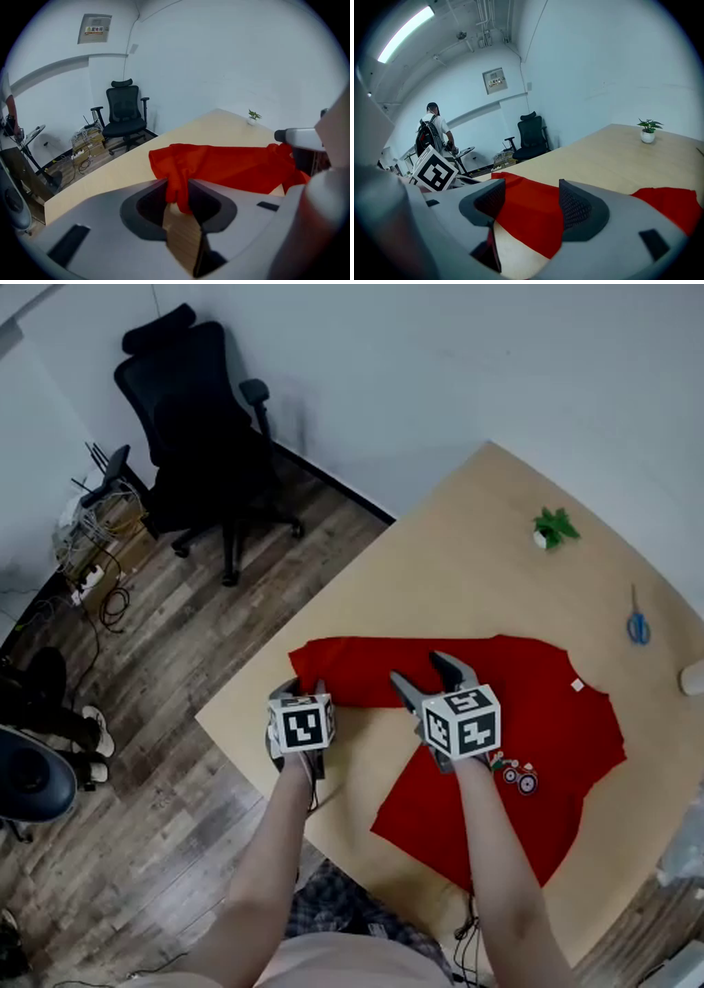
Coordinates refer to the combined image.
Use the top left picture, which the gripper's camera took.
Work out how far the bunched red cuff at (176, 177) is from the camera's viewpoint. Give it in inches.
4.5
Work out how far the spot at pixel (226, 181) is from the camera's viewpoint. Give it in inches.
5.1
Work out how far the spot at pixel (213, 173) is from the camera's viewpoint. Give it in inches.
5.5
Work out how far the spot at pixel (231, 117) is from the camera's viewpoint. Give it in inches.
18.7
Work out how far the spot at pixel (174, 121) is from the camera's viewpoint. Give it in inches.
42.7
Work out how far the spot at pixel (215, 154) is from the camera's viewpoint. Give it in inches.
6.7
